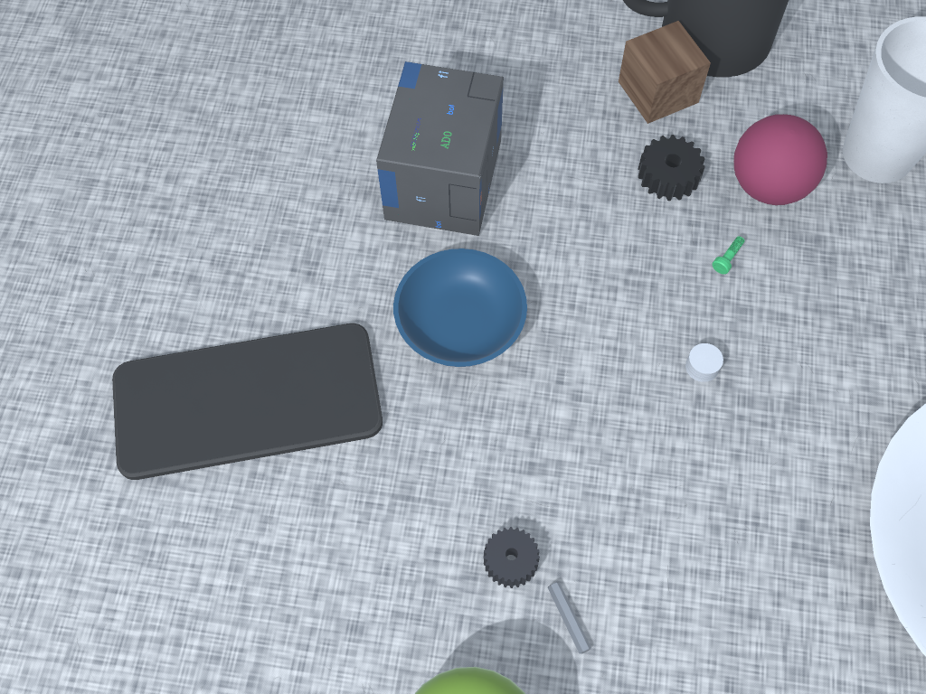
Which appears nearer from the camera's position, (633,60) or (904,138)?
(904,138)

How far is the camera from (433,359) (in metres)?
0.615

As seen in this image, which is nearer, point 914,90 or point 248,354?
point 248,354

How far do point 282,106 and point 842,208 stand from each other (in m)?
0.380

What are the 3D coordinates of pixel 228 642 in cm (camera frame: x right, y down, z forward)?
(-12.6, 15.9, 56.5)

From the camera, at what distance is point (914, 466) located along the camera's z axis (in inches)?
23.24

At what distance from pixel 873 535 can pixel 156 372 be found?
416mm

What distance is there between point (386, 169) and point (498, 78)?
9.2cm

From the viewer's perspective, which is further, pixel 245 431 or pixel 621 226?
pixel 621 226

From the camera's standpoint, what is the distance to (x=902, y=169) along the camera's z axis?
0.675m

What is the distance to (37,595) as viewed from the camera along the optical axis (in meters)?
0.577

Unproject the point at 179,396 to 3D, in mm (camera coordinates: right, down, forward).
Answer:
(-167, 29, 619)

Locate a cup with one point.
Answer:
(890, 107)

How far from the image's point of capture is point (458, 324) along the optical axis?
643 millimetres

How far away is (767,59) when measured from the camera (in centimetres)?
73.7

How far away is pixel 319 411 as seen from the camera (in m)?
0.614

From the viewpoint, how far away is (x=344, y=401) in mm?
617

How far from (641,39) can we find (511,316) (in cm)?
21.2
